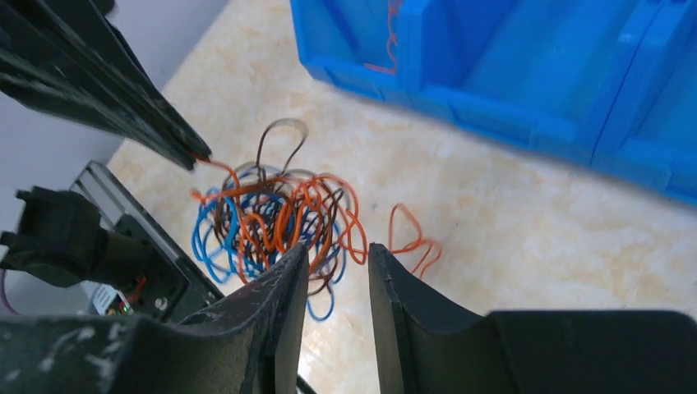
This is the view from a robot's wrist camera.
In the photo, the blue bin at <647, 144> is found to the right of the gripper.
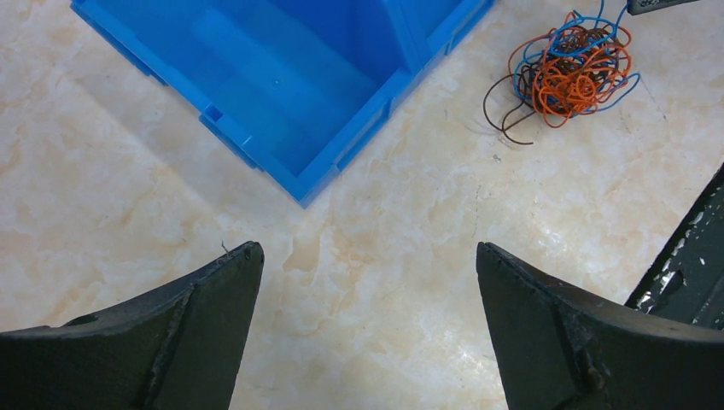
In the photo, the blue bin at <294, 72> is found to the left of the gripper.
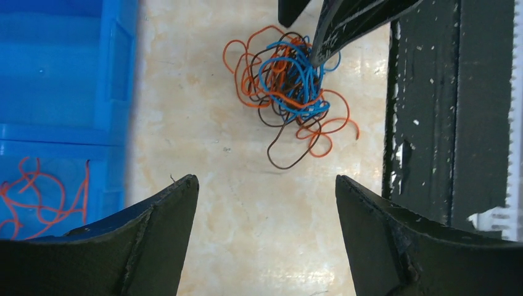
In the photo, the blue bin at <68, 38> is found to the left of the gripper.
